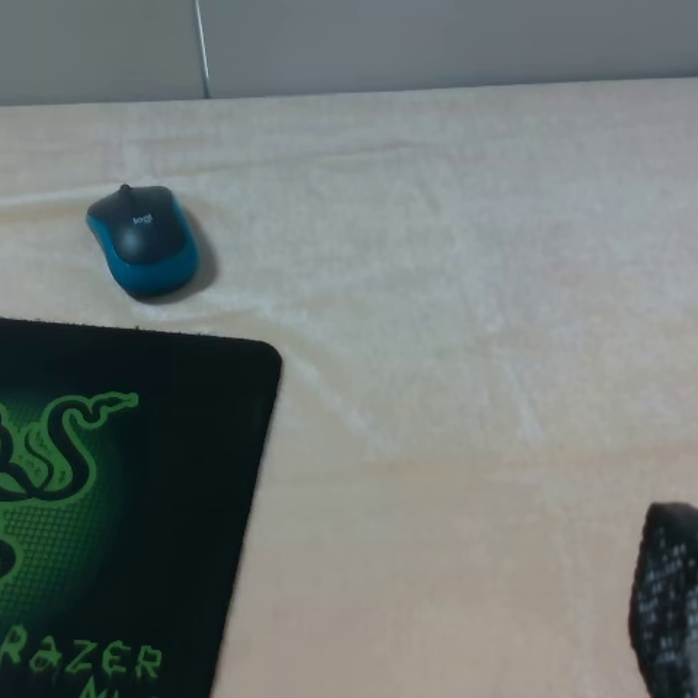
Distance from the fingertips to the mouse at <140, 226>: 0.41 m.
